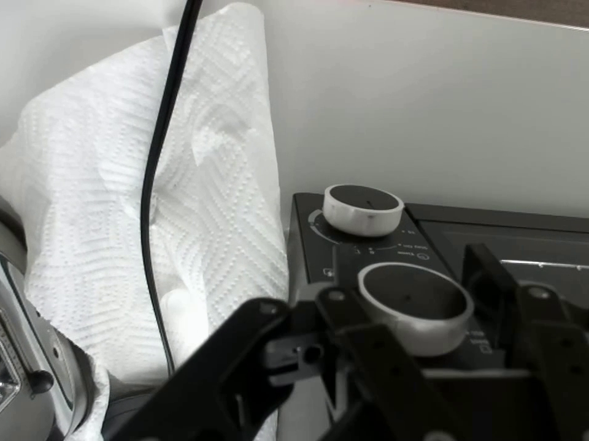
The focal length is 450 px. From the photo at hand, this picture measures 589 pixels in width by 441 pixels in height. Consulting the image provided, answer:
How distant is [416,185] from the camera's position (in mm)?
316

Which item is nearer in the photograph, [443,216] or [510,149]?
[443,216]

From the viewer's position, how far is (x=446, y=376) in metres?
0.094

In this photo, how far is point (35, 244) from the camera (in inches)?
10.38

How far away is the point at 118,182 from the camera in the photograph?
285 millimetres

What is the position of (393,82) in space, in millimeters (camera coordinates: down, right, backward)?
(-90, 65, -290)

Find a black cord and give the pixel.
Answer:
(148, 184)

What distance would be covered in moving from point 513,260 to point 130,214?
231 mm

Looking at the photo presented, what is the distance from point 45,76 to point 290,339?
9.33 inches

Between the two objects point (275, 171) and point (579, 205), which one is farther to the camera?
point (579, 205)

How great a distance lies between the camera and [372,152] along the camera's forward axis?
0.306 metres

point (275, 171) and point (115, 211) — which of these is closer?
point (275, 171)

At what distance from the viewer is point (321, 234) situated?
0.741 feet

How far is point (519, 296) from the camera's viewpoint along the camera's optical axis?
0.120 m

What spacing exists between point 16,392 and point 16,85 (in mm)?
173

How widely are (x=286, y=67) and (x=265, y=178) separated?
0.284 ft

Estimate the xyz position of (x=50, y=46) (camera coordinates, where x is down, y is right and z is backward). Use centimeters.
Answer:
(-9.8, -13.6, -26.4)

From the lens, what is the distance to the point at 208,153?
10.01 inches
